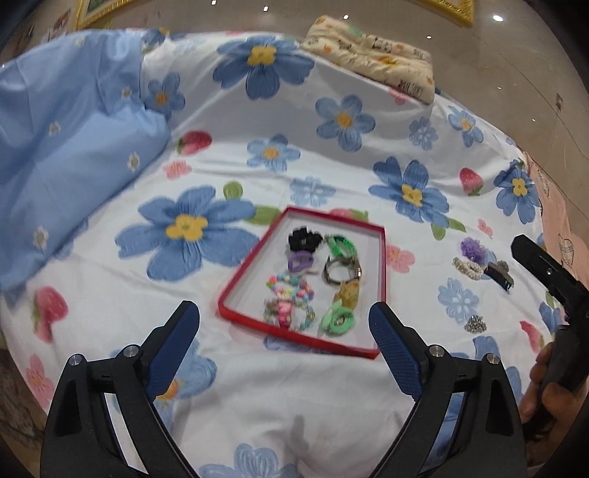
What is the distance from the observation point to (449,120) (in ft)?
1.718

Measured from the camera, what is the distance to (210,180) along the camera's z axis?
1.757 ft

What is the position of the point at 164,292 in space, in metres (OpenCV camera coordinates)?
(-0.171, 0.073, 0.288)

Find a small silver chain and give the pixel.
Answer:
(477, 324)

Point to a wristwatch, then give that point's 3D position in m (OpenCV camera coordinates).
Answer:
[341,272], at (0.095, 0.051, 0.366)

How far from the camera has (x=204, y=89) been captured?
0.523m

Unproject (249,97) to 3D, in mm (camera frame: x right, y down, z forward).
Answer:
(-96, -397, 531)

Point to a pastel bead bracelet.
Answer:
[289,294]

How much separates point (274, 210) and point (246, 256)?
0.508ft

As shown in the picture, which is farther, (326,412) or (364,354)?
(364,354)

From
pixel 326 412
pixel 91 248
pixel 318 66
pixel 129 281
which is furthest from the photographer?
pixel 318 66

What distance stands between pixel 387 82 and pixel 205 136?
1.913ft

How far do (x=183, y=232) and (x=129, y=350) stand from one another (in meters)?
0.365

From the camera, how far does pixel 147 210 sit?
16.77 inches

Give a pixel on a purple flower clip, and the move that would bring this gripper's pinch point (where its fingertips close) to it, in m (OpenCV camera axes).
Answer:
[472,248], offset (0.462, -0.018, 0.283)

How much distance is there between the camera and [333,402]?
0.571 ft

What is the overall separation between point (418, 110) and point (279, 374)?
2.478 feet

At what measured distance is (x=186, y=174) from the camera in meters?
0.540

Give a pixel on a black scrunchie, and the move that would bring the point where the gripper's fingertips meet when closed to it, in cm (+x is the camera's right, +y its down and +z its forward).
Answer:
(304,239), offset (3.8, -3.9, 28.0)

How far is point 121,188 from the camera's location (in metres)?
0.454

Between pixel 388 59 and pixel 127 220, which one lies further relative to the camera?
pixel 388 59

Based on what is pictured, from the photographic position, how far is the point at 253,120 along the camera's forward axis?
570 millimetres

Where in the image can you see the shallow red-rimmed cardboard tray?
[379, 265]
